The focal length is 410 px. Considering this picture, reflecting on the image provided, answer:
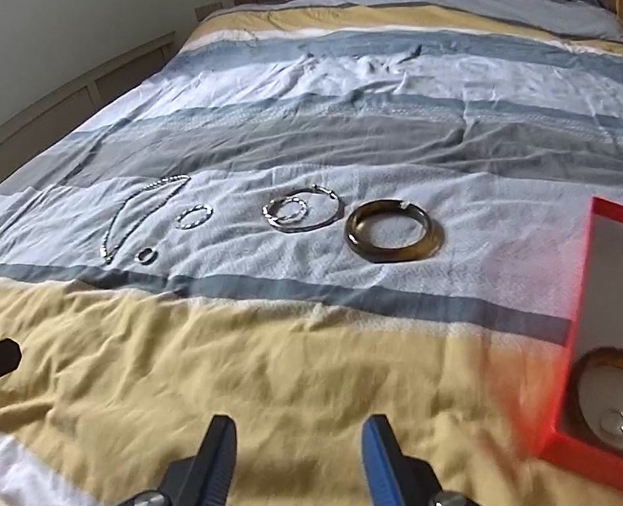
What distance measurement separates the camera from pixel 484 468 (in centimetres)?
17.0

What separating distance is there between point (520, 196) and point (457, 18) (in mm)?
1109

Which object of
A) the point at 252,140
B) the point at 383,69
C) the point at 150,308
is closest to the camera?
the point at 150,308

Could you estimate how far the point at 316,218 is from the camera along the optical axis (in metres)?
0.36

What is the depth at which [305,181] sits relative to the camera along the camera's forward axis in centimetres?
41.9

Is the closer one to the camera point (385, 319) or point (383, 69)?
point (385, 319)

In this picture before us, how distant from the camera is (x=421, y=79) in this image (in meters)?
0.66

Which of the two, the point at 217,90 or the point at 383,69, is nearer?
the point at 383,69

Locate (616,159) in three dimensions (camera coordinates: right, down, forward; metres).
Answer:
(0.368, -0.132, 0.382)

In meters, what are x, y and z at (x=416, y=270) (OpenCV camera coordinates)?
(0.077, 0.011, 0.290)

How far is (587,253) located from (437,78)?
542mm

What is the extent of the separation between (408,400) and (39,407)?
270 mm

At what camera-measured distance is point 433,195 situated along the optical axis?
1.199 ft

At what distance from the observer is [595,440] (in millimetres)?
167

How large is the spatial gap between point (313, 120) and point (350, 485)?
484 mm

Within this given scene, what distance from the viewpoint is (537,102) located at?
1.784 feet

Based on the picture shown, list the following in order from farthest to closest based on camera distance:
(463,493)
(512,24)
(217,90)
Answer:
1. (512,24)
2. (217,90)
3. (463,493)

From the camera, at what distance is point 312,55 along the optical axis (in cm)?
96.5

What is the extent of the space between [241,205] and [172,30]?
209.9cm

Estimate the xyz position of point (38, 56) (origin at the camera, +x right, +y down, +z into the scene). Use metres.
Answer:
(-1.083, -0.862, 1.235)

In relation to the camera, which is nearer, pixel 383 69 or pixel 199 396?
pixel 199 396

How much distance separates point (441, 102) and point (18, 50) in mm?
1565

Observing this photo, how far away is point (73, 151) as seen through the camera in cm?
73.6
